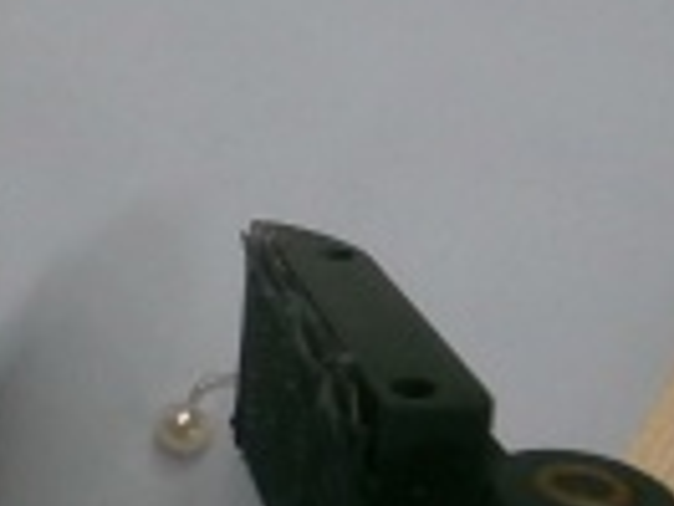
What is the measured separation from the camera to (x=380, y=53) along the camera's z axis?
142mm

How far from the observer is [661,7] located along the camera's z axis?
0.156 m

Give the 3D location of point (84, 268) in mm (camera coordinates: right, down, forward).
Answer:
(-28, 2, 120)

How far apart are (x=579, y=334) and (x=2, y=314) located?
0.065 metres

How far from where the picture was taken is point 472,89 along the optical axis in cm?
14.3

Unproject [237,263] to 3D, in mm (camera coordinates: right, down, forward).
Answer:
(-11, 1, 126)

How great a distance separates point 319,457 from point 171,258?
4.5cm

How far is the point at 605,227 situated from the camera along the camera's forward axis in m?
0.141

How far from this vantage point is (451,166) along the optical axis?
139 millimetres

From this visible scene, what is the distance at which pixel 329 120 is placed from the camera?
136 millimetres

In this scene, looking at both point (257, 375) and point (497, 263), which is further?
point (497, 263)

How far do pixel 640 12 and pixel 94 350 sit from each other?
0.271 ft

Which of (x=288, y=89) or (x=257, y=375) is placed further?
(x=288, y=89)

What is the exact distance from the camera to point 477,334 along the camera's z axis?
0.131 metres

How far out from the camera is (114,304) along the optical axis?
0.120 meters

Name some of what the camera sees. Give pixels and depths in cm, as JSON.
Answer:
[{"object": "small pearl-like bead", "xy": [186, 426], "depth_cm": 11.7}]

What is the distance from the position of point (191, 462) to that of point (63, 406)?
1.5 centimetres
